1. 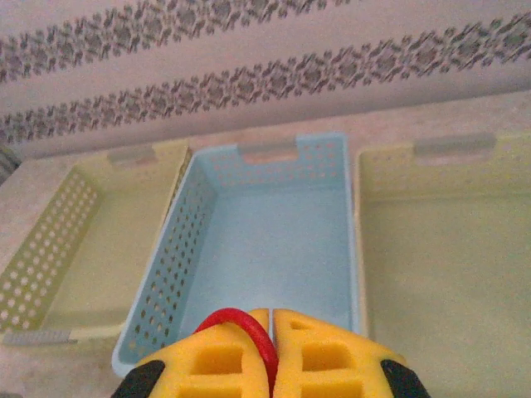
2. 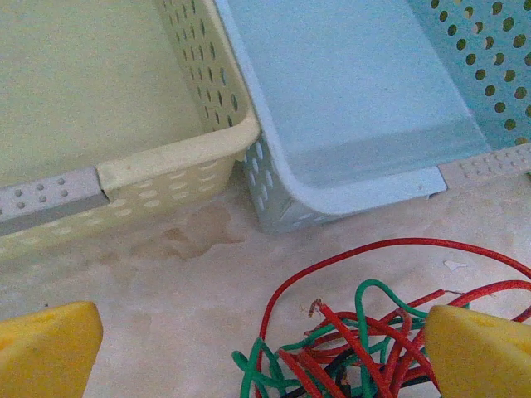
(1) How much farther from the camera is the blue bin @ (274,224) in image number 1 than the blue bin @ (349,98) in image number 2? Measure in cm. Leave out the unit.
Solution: 20.0
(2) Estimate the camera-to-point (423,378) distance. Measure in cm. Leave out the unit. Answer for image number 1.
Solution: 28.3
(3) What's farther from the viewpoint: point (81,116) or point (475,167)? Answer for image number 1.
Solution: point (81,116)
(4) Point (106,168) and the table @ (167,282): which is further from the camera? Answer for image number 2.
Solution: table @ (167,282)
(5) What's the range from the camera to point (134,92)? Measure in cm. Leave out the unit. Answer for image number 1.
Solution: 62.3
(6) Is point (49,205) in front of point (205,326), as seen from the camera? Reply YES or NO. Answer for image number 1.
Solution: NO
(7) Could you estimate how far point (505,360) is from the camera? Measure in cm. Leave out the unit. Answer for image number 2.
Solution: 6.5
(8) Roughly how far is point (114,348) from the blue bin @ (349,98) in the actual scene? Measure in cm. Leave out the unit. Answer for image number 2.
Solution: 21.8
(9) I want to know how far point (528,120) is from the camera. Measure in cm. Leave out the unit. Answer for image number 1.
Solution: 45.6
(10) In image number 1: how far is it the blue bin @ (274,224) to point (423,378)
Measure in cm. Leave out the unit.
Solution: 23.8
